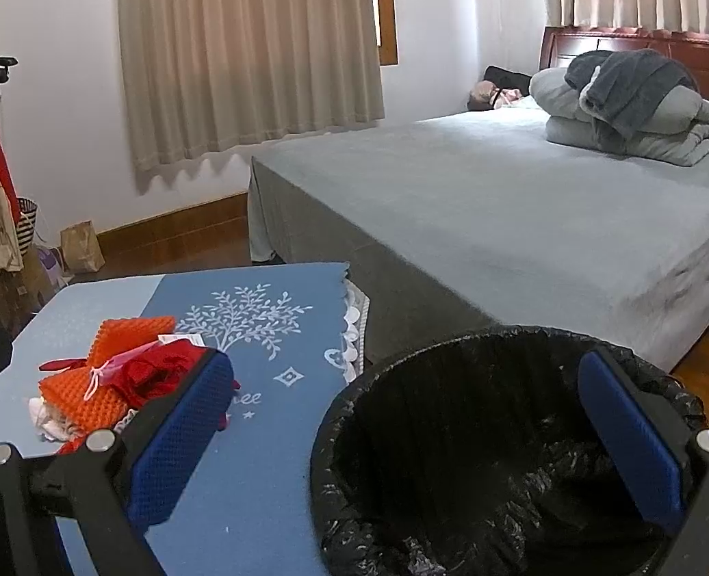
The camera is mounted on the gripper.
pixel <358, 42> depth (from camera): 2200 mm
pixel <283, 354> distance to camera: 490 mm
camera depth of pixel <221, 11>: 1808 mm
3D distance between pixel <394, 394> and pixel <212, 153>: 2147 mm
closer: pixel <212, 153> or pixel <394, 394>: Pixel <394, 394>
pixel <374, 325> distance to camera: 1058 mm
